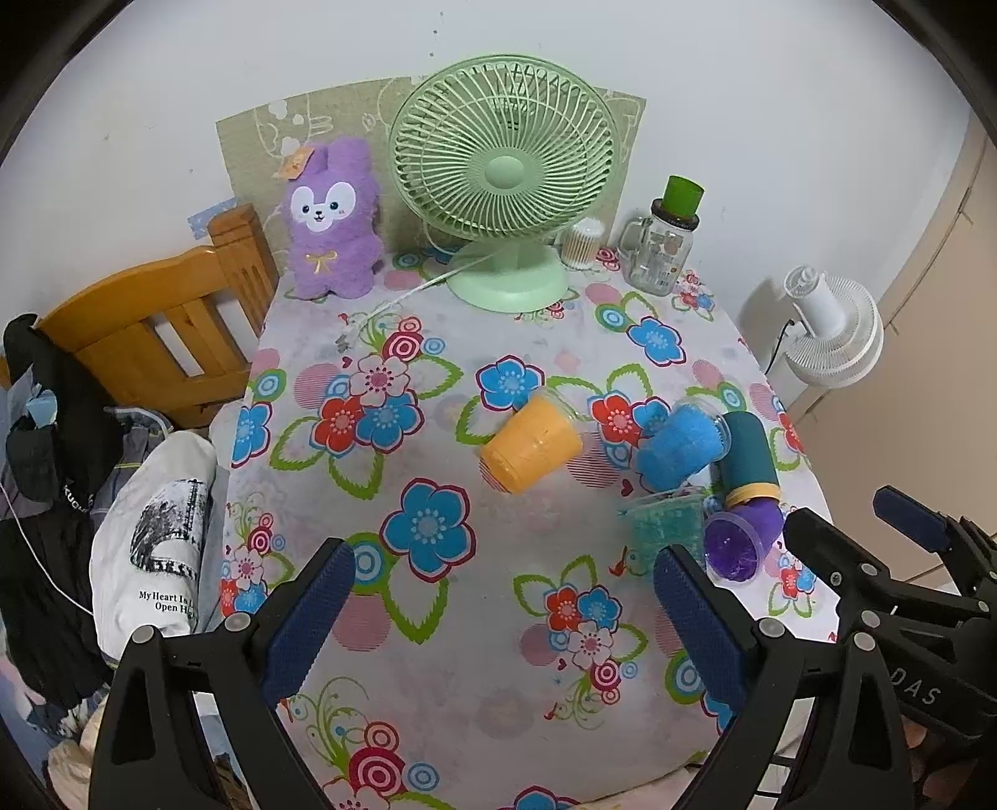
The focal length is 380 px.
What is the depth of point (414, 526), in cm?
33.6
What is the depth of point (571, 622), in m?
0.301
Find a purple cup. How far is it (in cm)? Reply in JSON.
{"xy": [728, 535], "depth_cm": 31.8}
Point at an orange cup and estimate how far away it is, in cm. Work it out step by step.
Position in the image: (538, 440)
Endpoints: (508, 420), (559, 466)
Size in pixels = √((559 − 508)² + (466 − 420)²) = 69 px
Actual size ≈ 6.0 cm
Distance from the camera = focal length × actual size ÷ size in pixels = 380 × 6.0 ÷ 69 = 33.0 cm
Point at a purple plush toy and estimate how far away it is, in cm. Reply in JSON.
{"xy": [330, 204], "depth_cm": 38.0}
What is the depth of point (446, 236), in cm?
54.2
